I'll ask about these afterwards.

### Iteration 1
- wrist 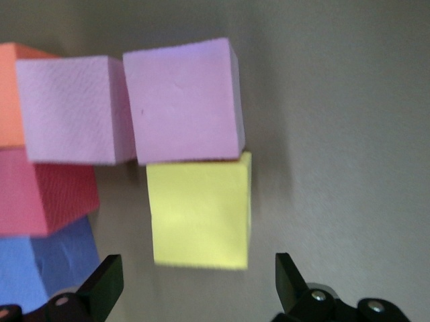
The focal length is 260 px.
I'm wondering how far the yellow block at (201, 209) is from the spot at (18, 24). 21.9 centimeters
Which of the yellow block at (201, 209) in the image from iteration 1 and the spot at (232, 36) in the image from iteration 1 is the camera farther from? the spot at (232, 36) in the image from iteration 1
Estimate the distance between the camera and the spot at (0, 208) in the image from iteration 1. 17.0 centimeters

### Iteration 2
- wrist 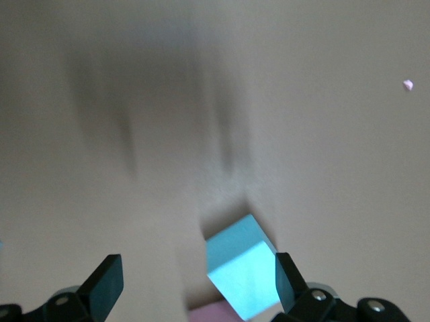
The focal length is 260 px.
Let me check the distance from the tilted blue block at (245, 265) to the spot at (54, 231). 20.0 centimeters
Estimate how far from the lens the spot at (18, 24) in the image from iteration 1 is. 21.3 centimeters

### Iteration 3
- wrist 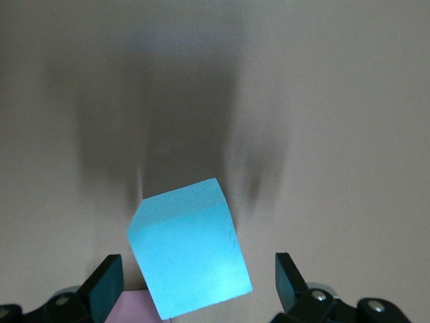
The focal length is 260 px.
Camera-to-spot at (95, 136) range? 18.7 centimeters
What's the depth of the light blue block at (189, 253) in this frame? 14.8 centimeters
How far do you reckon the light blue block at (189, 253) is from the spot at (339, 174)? 14.0 centimeters

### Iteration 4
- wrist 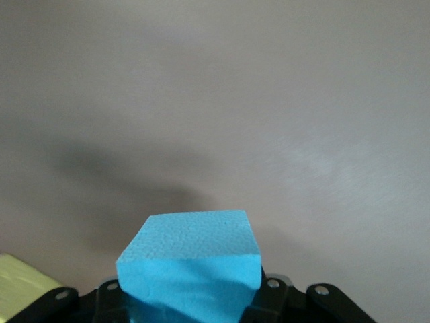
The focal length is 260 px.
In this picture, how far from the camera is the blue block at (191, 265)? 10.2 centimeters
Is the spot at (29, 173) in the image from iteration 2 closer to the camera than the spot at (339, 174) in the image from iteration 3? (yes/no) no
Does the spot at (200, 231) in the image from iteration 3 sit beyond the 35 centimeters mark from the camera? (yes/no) no

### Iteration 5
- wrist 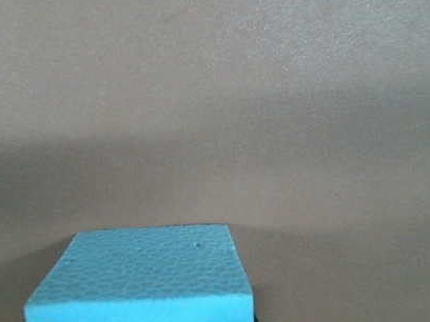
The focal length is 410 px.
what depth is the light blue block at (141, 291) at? 10.5 centimeters
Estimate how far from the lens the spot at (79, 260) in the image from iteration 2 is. 27.7 centimeters

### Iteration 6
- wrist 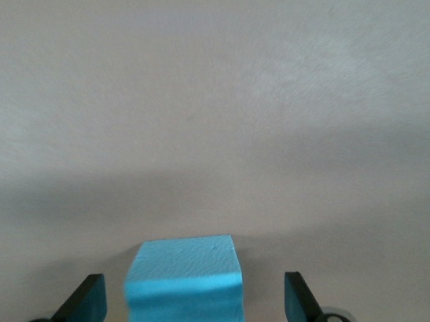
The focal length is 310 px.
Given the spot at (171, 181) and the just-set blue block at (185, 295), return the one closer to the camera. the just-set blue block at (185, 295)
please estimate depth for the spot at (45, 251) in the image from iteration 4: 24.2 centimeters
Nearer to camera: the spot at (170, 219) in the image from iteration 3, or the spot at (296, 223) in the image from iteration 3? the spot at (170, 219) in the image from iteration 3
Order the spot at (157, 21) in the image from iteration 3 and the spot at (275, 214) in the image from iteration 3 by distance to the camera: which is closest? the spot at (157, 21) in the image from iteration 3
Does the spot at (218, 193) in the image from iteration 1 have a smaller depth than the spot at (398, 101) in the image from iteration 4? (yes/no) yes
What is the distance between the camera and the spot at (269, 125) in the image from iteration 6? 20.4 centimeters
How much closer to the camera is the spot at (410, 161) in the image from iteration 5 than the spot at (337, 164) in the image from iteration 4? 6.3 centimeters
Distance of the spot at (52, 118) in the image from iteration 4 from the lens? 24.2 centimeters
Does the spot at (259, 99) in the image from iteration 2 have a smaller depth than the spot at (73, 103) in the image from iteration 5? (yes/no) no
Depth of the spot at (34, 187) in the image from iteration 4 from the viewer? 24.3 centimeters
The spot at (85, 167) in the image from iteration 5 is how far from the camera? 15.3 centimeters
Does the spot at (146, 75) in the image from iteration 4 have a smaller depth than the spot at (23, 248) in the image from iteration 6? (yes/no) no
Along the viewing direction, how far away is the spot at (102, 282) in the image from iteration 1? 12.2 centimeters
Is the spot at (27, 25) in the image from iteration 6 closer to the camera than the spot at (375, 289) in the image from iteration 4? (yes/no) yes
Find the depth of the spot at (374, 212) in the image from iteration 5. 17.0 centimeters
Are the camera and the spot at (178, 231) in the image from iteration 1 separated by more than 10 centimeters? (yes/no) yes
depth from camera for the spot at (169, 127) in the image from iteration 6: 20.1 centimeters
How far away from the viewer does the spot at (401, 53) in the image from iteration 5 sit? 16.1 centimeters
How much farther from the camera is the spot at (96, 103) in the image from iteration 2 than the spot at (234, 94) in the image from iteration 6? 4.4 centimeters
